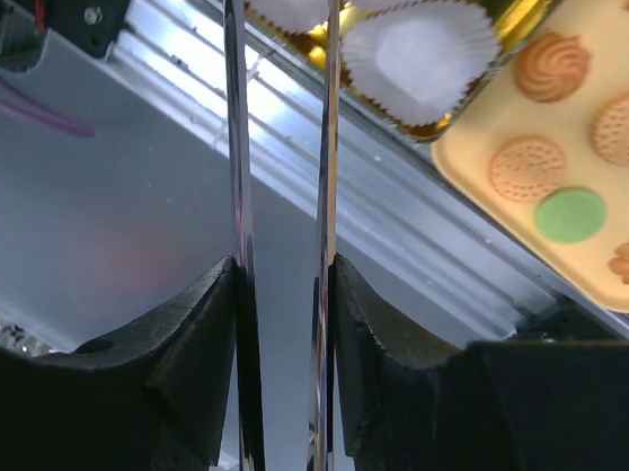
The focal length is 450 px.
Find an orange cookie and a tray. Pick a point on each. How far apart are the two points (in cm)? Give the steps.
Orange cookie: pixel (526, 168), depth ≈ 30.0 cm
Tray: pixel (617, 34), depth ≈ 25.6 cm
Difference in the image plane ≈ 8.1 cm
Depth difference = 30.0 - 25.6 = 4.4 cm
Distance = √(difference in the image plane² + depth difference²) = √(8.1² + 4.4²) = 9.2 cm
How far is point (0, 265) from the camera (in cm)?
52.9
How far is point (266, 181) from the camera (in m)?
0.373
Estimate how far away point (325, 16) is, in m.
0.270
